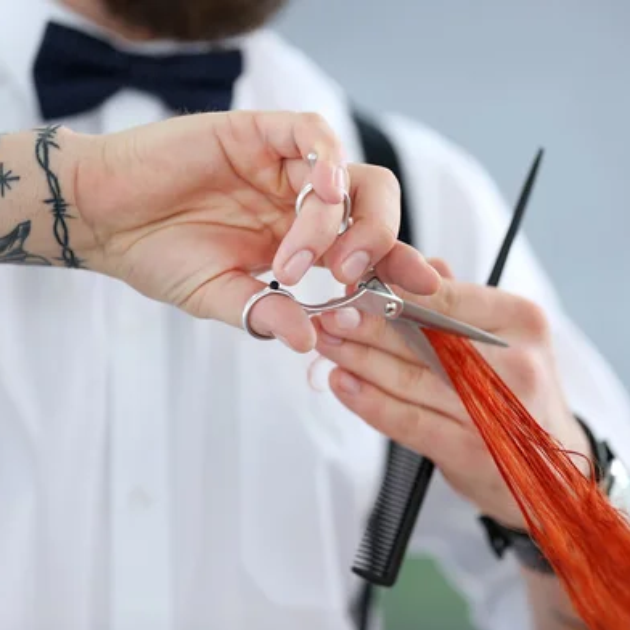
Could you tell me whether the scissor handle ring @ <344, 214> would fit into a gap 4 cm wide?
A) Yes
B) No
A) Yes
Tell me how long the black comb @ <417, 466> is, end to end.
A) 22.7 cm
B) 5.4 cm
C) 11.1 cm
A) 22.7 cm
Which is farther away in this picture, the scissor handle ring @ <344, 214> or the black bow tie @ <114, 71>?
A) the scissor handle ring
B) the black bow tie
B) the black bow tie
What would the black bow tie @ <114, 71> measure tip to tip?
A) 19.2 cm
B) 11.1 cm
B) 11.1 cm
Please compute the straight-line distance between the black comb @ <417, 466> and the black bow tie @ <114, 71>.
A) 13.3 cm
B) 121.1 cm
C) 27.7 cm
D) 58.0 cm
C) 27.7 cm
